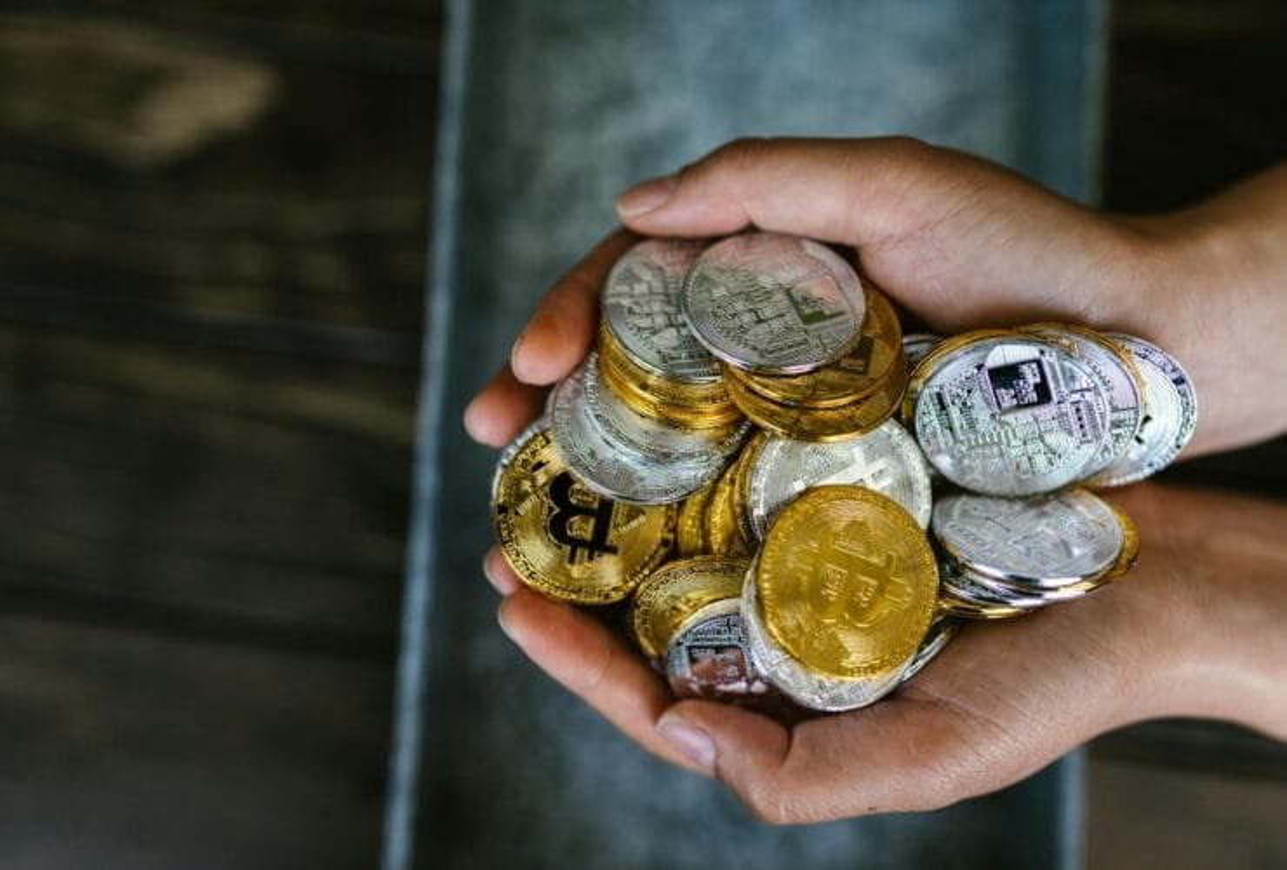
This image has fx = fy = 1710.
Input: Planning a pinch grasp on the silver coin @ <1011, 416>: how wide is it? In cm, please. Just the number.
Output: 4.1
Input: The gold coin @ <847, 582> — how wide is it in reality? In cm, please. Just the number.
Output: 3.9
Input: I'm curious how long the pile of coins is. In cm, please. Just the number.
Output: 14.4
